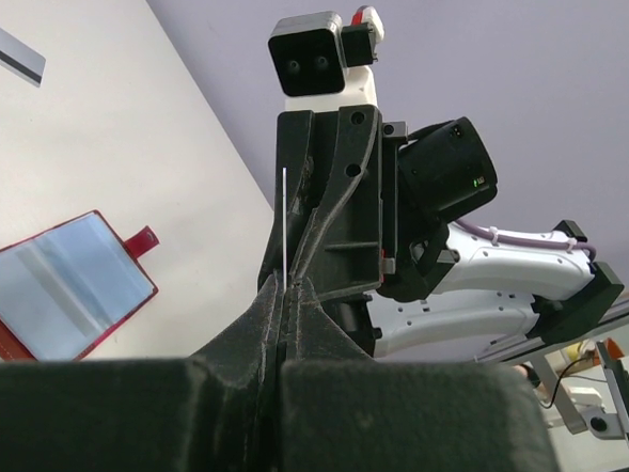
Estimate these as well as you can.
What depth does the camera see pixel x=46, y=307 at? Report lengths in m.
0.317
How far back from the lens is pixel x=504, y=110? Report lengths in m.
0.680
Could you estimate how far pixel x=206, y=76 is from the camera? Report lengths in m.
0.783
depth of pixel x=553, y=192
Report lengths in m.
0.699
